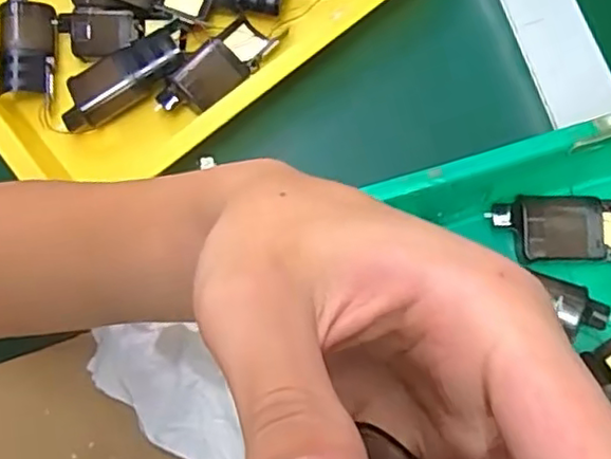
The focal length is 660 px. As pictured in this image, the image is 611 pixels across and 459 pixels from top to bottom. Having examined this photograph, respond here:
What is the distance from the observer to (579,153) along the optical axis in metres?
0.354

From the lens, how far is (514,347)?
11.9cm

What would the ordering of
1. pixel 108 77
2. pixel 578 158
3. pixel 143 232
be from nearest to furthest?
pixel 143 232 < pixel 578 158 < pixel 108 77

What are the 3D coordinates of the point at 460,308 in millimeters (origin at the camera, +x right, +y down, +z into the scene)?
(29, 14, 127)

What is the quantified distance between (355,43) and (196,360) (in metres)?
0.232

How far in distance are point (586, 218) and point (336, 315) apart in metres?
0.270

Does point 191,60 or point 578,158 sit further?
point 191,60

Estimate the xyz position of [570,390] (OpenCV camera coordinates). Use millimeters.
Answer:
(43, 26, 111)

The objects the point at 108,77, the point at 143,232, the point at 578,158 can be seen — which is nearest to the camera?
the point at 143,232

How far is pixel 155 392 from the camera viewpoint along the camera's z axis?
359mm

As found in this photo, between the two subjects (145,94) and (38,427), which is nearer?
(38,427)

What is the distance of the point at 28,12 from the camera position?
449 millimetres

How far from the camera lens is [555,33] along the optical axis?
44.4 centimetres

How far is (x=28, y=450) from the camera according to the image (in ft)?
1.205

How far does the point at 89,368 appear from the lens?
0.372 meters

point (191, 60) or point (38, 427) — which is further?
point (191, 60)

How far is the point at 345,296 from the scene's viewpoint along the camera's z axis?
5.61 inches

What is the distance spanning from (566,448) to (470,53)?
0.370m

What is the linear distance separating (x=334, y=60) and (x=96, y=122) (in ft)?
0.536

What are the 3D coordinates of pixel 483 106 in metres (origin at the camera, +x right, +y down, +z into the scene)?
(0.117, -0.082, 0.431)

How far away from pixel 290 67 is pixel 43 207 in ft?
0.612

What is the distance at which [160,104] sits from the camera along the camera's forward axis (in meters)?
0.424

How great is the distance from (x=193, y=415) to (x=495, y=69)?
0.287m
